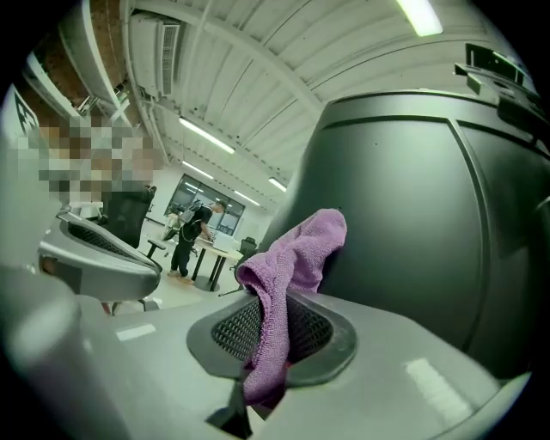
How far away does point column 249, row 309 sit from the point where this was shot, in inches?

About 2.9 inches.

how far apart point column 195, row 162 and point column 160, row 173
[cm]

About 179.3 centimeters.

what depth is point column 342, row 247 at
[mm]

About 124 millimeters.

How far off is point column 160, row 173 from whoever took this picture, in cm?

About 373.8 centimeters.

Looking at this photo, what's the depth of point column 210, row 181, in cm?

About 436.5 centimeters.

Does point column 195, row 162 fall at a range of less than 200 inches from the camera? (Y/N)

Y.

